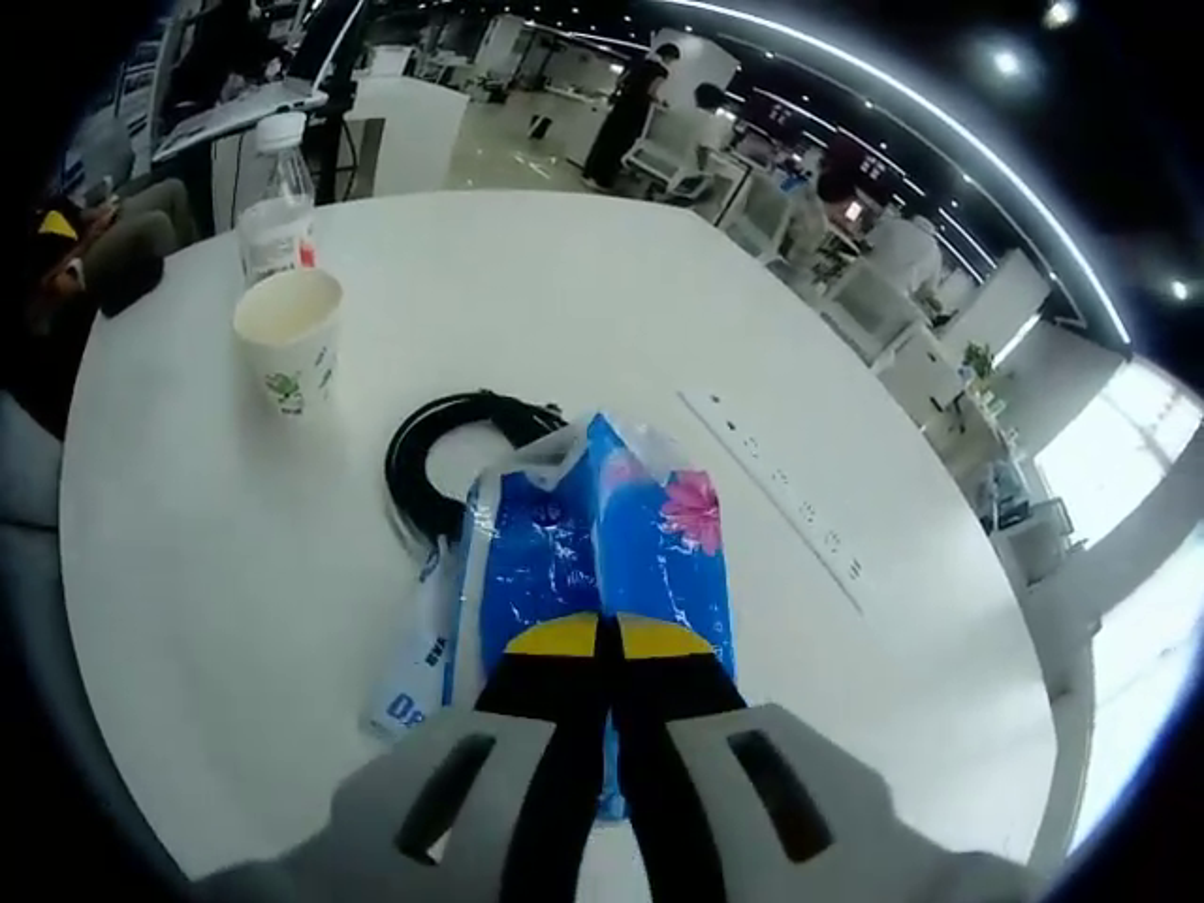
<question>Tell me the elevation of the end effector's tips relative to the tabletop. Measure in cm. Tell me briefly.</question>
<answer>I'd estimate 9.9 cm.</answer>
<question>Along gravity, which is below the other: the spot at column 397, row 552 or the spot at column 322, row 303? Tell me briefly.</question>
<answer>It's the spot at column 397, row 552.</answer>
